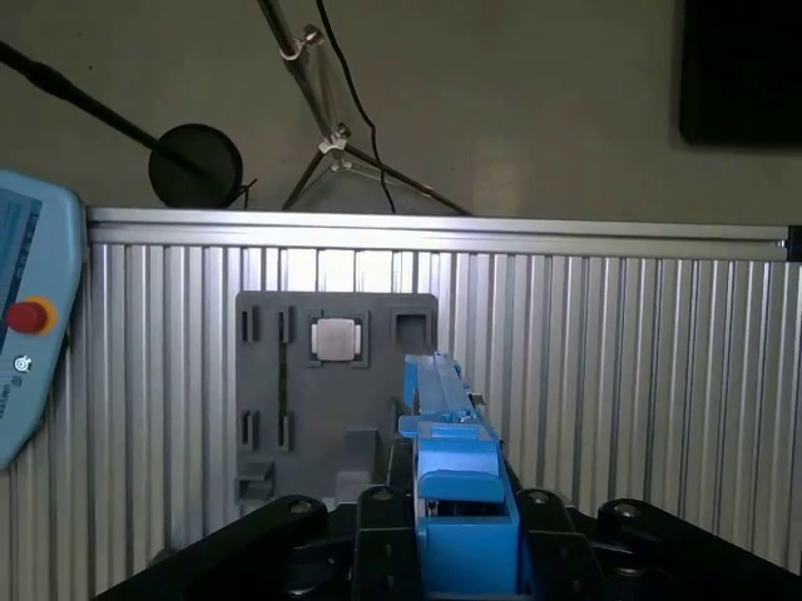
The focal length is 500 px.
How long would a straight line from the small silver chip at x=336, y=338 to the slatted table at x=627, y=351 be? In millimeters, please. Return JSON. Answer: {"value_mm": 309}
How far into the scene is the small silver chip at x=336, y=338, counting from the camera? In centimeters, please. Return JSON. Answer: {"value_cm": 49.7}
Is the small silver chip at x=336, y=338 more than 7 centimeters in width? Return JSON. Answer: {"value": false}
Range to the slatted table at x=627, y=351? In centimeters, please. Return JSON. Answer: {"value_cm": 53.0}
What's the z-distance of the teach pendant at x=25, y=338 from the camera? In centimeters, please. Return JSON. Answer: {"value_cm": 46.8}
